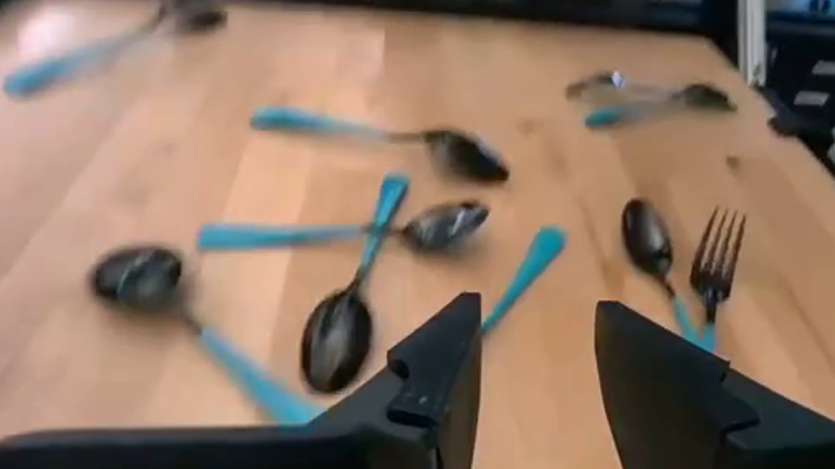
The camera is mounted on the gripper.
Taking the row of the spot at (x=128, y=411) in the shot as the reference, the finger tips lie above it.
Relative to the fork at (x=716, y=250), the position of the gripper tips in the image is lower.
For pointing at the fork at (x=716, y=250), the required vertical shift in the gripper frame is down.
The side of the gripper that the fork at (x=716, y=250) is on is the right.
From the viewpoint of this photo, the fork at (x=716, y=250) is 36.0 centimeters away.
